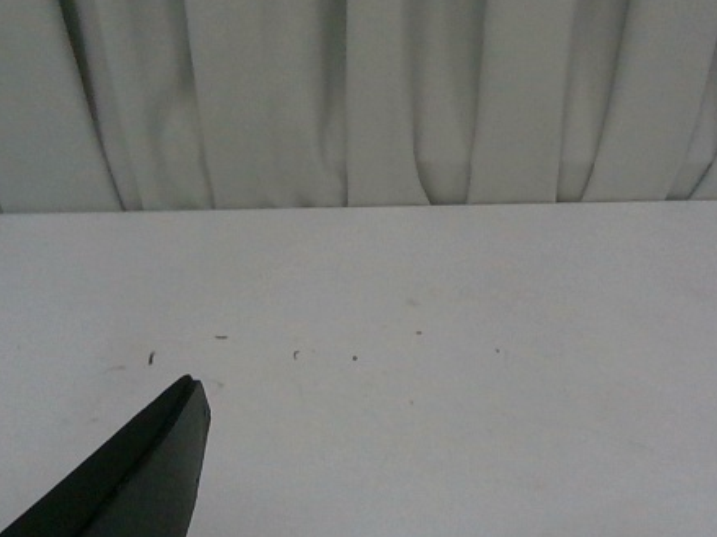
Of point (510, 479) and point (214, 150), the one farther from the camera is point (214, 150).
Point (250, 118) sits 23.8 inches from the camera.
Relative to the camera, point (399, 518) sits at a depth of 14.8 inches.
